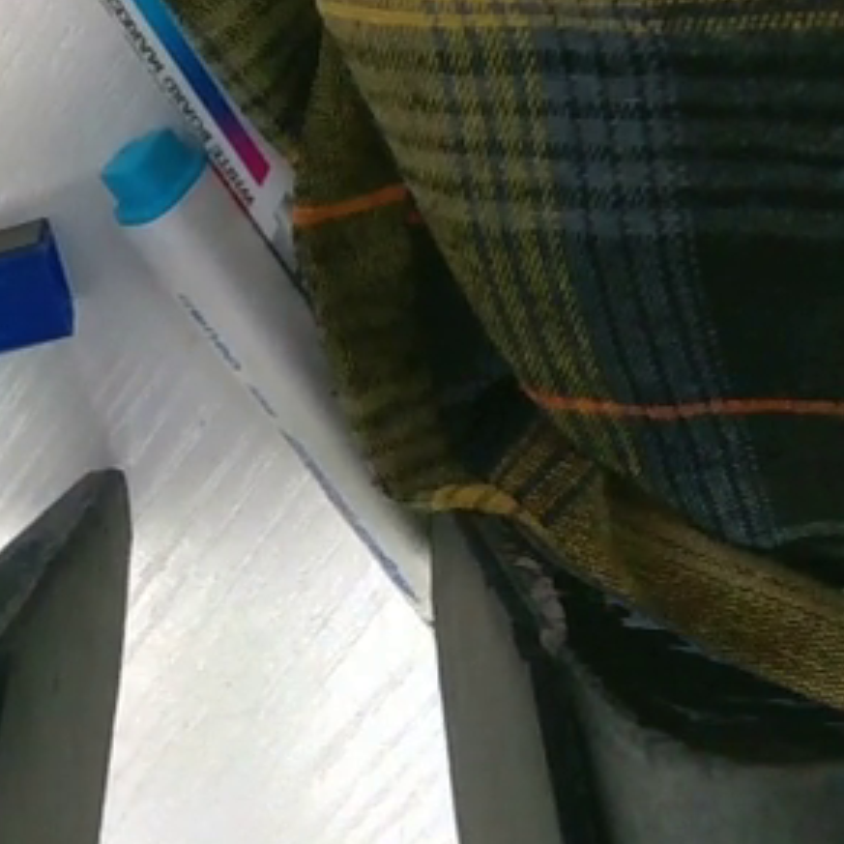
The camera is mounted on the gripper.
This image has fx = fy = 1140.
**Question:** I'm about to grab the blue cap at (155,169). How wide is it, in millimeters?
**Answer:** 11 mm

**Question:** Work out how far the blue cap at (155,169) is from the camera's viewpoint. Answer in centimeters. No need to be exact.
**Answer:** 13 cm

